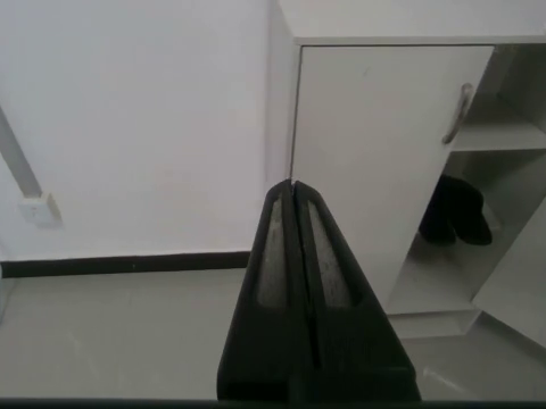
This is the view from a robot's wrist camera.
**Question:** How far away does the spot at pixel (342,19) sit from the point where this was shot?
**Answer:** around 47.7 cm

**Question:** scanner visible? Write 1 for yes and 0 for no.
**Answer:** 0

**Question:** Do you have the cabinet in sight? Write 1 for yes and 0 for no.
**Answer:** 1

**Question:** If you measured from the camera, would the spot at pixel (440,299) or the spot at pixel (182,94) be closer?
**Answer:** the spot at pixel (182,94)

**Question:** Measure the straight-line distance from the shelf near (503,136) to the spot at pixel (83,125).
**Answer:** around 84.5 cm

